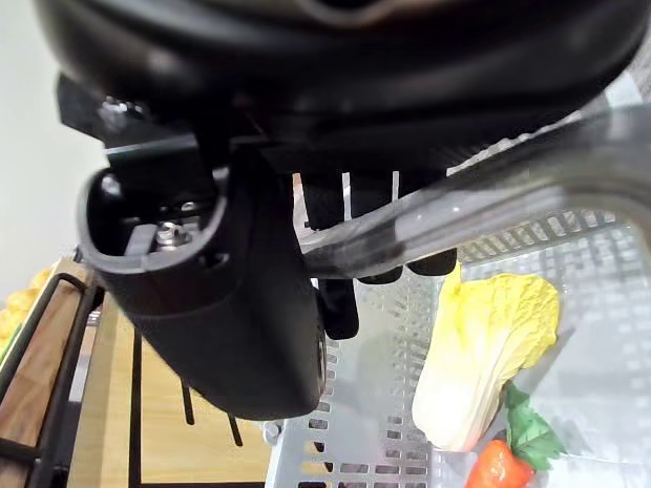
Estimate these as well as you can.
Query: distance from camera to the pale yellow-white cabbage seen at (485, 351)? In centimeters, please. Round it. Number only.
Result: 26
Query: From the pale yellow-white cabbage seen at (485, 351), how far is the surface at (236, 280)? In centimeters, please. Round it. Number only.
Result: 27
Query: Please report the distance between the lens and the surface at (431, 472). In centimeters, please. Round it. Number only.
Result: 30
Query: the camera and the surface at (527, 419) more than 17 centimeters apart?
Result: Yes.
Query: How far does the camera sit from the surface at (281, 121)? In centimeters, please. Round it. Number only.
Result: 5
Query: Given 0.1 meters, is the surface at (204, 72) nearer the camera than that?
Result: Yes.
